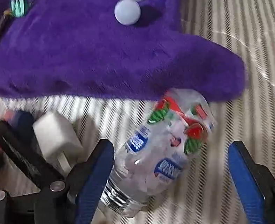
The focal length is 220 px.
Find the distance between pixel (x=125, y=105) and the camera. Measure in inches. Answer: Maybe 6.4 inches.
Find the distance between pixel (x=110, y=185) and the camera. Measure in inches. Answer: Maybe 4.6 inches.
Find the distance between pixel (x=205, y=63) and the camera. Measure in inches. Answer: Maybe 5.0 inches.
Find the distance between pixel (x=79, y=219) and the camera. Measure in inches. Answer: Maybe 2.8 inches.
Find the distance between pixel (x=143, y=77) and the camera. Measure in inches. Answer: Maybe 5.1 inches.
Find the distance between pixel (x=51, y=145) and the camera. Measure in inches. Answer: Maybe 5.5 inches.
